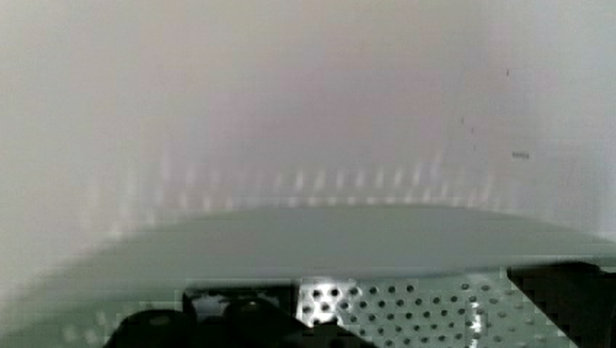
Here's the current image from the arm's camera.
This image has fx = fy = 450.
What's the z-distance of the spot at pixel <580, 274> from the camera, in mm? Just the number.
129
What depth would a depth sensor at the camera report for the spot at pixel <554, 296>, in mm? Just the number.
142
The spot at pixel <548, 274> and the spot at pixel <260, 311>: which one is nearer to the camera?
spot at pixel <260, 311>
